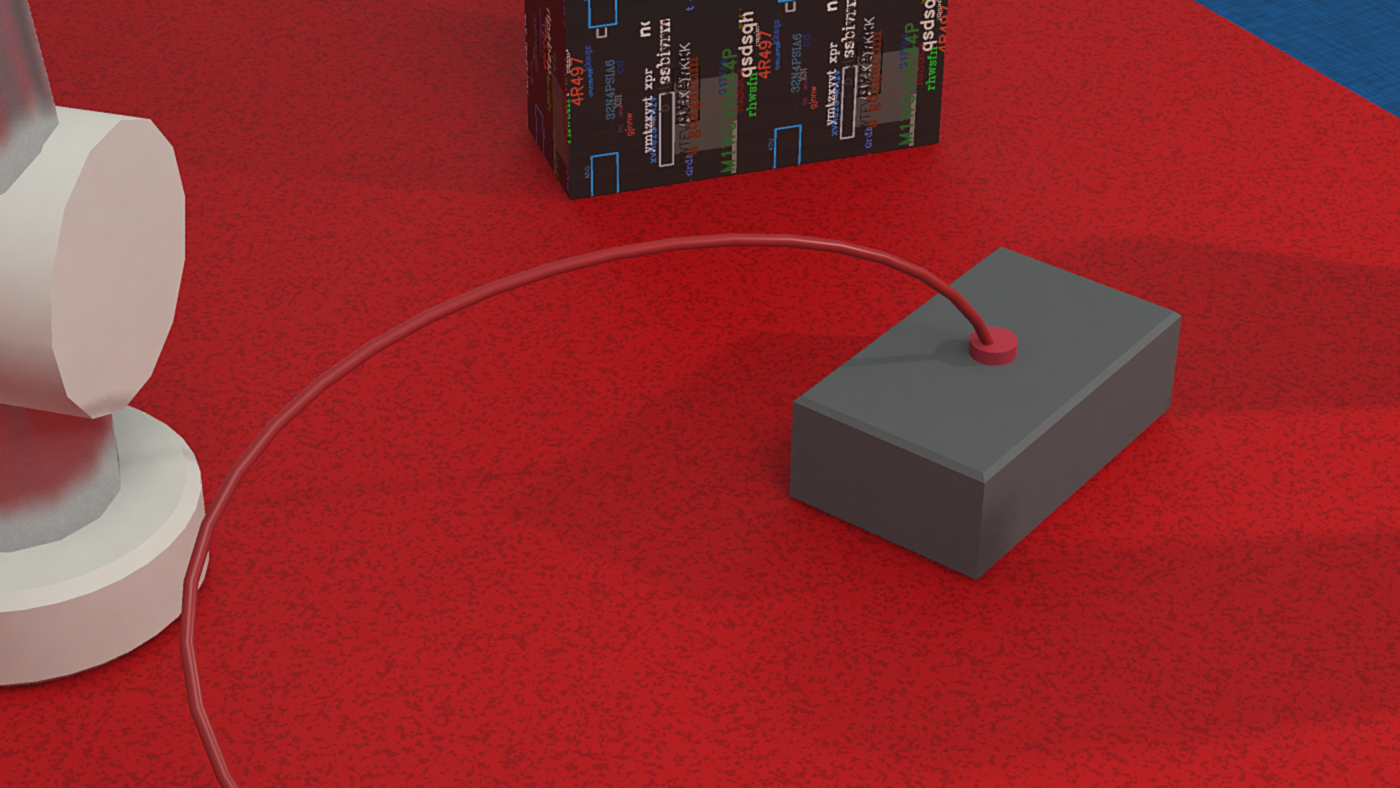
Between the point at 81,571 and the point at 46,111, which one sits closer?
the point at 46,111

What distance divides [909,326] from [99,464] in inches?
10.57

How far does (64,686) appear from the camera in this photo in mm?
803

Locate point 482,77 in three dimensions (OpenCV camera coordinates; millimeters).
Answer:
(-91, -133, 1133)

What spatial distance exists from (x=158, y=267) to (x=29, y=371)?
64 millimetres

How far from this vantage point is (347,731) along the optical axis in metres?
0.787

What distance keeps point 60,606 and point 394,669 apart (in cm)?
10.0

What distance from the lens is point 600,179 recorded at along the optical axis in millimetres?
1046

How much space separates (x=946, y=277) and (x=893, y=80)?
103 mm

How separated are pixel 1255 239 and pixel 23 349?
493mm

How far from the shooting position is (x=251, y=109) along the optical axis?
43.62 inches

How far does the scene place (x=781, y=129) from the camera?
106.0cm

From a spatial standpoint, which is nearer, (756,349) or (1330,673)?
(1330,673)

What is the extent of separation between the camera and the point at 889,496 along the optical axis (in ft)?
2.803

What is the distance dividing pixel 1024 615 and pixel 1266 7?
1.944 metres

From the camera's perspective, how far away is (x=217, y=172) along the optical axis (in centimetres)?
106.4

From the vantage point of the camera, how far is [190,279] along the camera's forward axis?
3.269 ft

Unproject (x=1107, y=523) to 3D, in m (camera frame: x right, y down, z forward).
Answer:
(0.132, 0.042, 0.875)

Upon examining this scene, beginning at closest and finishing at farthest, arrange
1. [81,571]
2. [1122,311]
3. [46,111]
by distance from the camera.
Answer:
[46,111]
[81,571]
[1122,311]

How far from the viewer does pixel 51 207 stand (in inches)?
28.71

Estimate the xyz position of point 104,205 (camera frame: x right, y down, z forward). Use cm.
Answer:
(-16.6, -5.3, 75.2)

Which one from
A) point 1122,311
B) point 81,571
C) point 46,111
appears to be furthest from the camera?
point 1122,311
